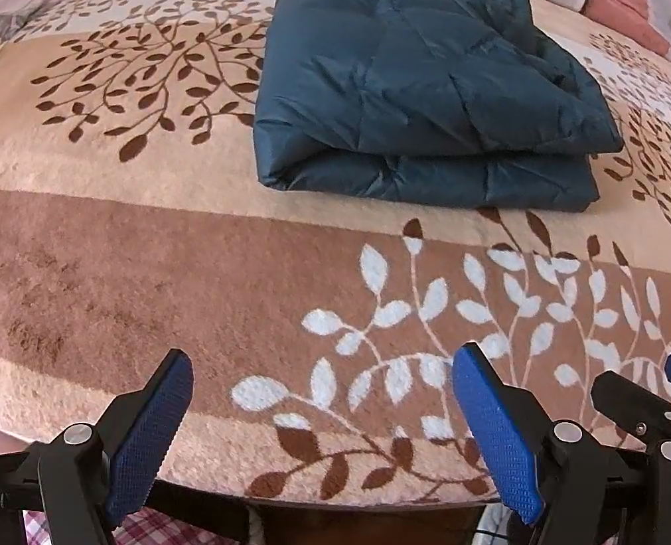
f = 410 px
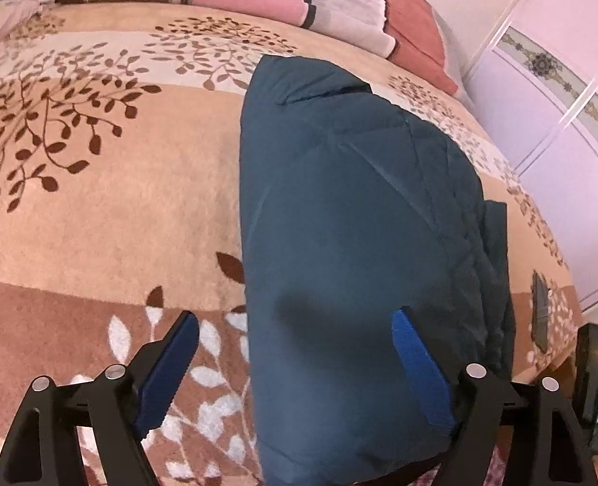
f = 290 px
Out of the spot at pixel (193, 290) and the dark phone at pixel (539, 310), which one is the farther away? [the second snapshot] The dark phone at pixel (539, 310).
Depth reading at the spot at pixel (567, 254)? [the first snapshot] Around 28.7 centimeters.
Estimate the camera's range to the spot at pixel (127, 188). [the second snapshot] Around 24.1 centimeters.
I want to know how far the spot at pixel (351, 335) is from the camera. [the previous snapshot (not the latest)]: Around 23.8 centimeters.
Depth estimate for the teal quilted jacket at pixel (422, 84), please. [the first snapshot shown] Around 21.5 centimeters.
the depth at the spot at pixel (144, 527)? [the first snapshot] Around 18.4 centimeters.
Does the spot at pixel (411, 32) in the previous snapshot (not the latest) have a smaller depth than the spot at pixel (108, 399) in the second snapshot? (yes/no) No.
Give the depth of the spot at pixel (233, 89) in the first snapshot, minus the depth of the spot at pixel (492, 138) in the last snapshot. -111.1 centimeters.
